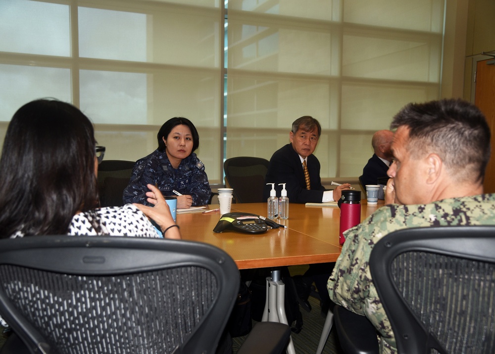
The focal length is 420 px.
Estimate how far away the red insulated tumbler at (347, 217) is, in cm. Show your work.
Edges: (343, 190), (343, 244)
True span ≈ 21.4 cm
Span in pixels = 244 - 190 = 54 px
Distance from the camera = focal length × true span / span in pixels = 420 × 21.4 / 54 = 166.4 cm
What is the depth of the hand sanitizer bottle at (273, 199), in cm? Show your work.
Edges: (272, 183), (273, 220)
True span ≈ 20.6 cm
Span in pixels = √((273 - 272)² + (220 - 183)²) = 37 px
Distance from the camera = focal length × true span / span in pixels = 420 × 20.6 / 37 = 233.8 cm
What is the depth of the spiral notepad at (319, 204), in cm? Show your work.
Edges: (305, 204), (337, 204)
True span ≈ 22.9 cm
Span in pixels = 337 - 305 = 32 px
Distance from the camera = focal length × true span / span in pixels = 420 × 22.9 / 32 = 300.6 cm
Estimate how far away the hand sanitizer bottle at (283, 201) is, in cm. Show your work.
Edges: (284, 183), (283, 219)
True span ≈ 20.2 cm
Span in pixels = √((284 - 283)² + (219 - 183)²) = 36 px
Distance from the camera = focal length × true span / span in pixels = 420 × 20.2 / 36 = 235.7 cm
